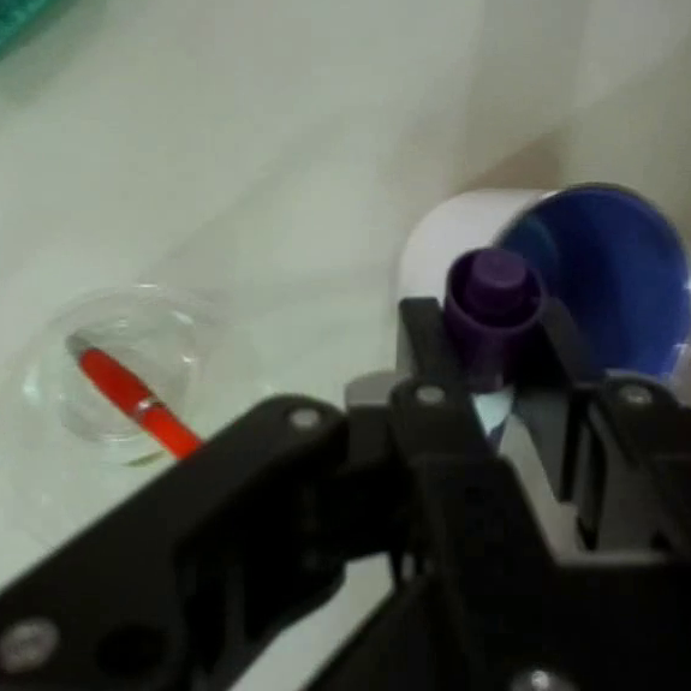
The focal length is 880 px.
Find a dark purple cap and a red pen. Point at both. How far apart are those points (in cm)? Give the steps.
Dark purple cap: at (495, 302), depth ≈ 15.1 cm
Red pen: at (121, 386), depth ≈ 32.7 cm
Gap across the image ≈ 11.0 cm
Depth gap = 32.7 − 15.1 = 17.6 cm
Distance = √(gap across the image² + depth gap²) = √(11.0² + 17.6²) = 20.8 cm
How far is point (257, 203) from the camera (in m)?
0.378
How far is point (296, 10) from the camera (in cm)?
37.4
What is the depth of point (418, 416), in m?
0.122
